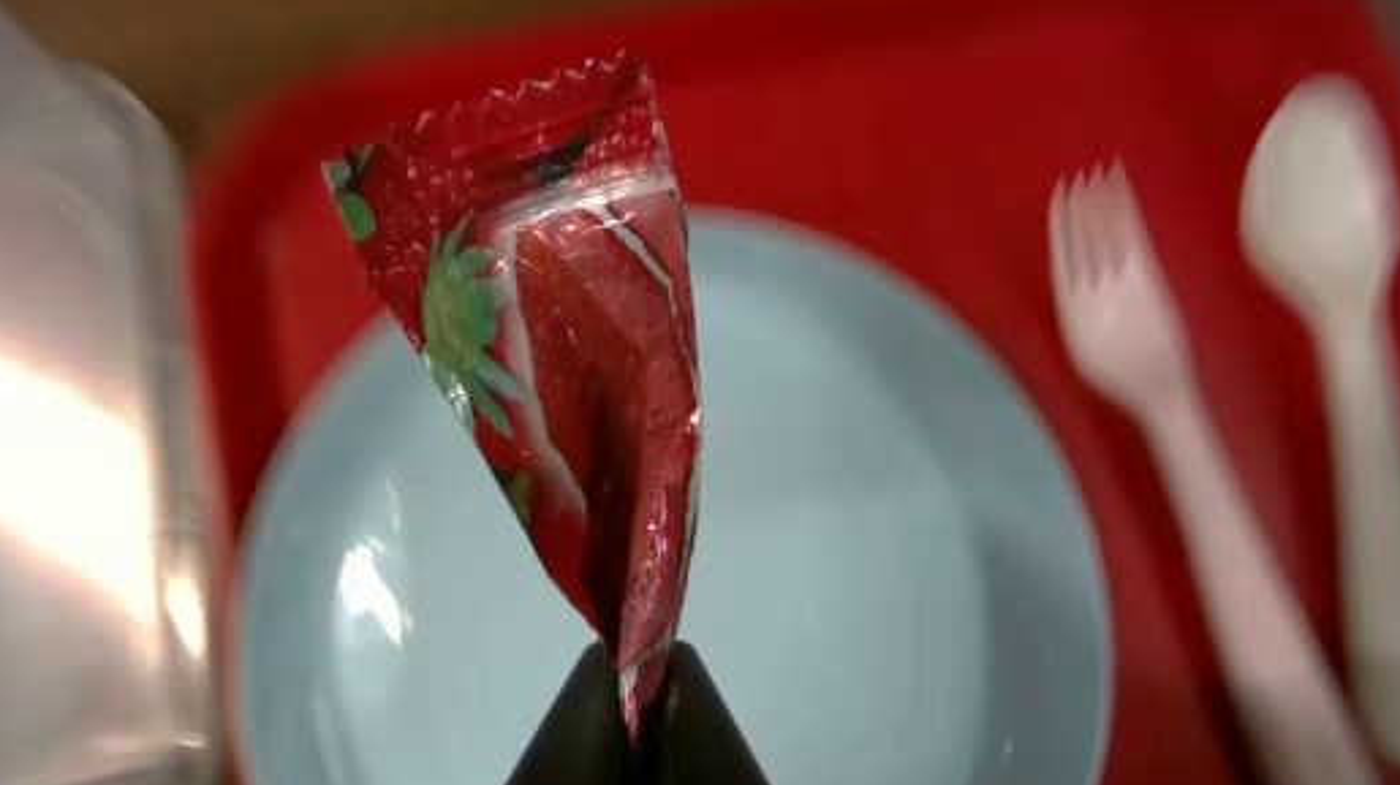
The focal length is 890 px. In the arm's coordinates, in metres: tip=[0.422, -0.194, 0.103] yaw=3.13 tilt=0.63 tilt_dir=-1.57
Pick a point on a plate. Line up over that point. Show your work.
Plate: pixel (898, 601)
Where the gripper would land: (646, 604)
Gap right in the image ≈ 0.058 m
Gap up in the image ≈ 0.001 m
Image right, in the arm's axes = (cos(yaw), sin(yaw)) = (cos(3.13), sin(3.13)) = (-1.000, 0.012)
Image up, in the arm's axes = (-sin(yaw), cos(yaw)) = (-0.012, -1.000)
Move = gap right * image right + gap up * image up = 0.058 * (-1.000, 0.012) + 0.001 * (-0.012, -1.000) = (-0.058, 0.000) m
Target = tip + move = (0.422, -0.194) + (-0.058, 0.000) = (0.364, -0.194) m
Length of the move = sqrt((-0.058)^2 + 0.000^2) = 0.058 m
Lined up to begin with (within 0.02 m)? 0.058 >= 0.02, so no
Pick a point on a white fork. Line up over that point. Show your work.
White fork: pixel (1121, 321)
Where the gripper would land: (646, 604)
Gap right in the image ≈ 0.112 m
Gap up in the image ≈ 0.066 m
Image right, in the arm's axes = (cos(yaw), sin(yaw)) = (cos(3.13), sin(3.13)) = (-1.000, 0.012)
Image up, in the arm's axes = (-sin(yaw), cos(yaw)) = (-0.012, -1.000)
Move = gap right * image right + gap up * image up = 0.112 * (-1.000, 0.012) + 0.066 * (-0.012, -1.000) = (-0.113, -0.065) m
Target = tip + move = (0.422, -0.194) + (-0.113, -0.065) = (0.309, -0.259) m
Length of the move = sqrt((-0.113)^2 + (-0.065)^2) = 0.130 m
Lined up to begin with (within 0.02 m)? 0.130 >= 0.02, so no
